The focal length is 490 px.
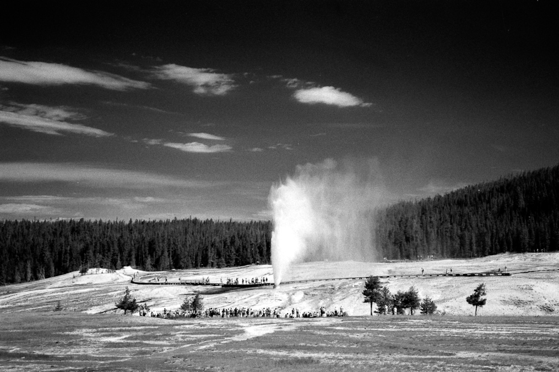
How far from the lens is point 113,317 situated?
55.8 metres

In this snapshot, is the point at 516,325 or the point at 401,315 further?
the point at 401,315

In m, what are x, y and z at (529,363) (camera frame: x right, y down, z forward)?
(14.47, 10.26, 28.06)

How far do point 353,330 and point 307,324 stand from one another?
7719 mm

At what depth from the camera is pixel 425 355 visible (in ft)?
105

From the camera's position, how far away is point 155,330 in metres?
47.2

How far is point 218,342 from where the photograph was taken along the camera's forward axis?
132ft

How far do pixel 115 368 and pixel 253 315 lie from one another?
127ft

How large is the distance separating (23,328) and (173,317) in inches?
739

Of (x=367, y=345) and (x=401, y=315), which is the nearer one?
(x=367, y=345)

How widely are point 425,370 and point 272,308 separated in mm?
49304

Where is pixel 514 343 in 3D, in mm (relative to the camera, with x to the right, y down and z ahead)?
(17303, 11549, 35688)

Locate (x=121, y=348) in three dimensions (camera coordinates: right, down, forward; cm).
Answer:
(-1246, 1281, 3838)

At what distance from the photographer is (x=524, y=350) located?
3253 cm

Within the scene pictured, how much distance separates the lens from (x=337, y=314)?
65.2 meters

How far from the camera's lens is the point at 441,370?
89.1ft

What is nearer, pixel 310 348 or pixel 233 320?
pixel 310 348

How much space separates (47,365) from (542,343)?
112 ft

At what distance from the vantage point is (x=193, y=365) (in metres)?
30.3

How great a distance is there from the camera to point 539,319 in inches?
1964

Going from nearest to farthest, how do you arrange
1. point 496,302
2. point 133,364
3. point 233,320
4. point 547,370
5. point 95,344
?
1. point 547,370
2. point 133,364
3. point 95,344
4. point 233,320
5. point 496,302

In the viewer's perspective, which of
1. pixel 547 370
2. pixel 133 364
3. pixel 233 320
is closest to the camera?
pixel 547 370

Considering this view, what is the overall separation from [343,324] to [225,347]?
17187 mm
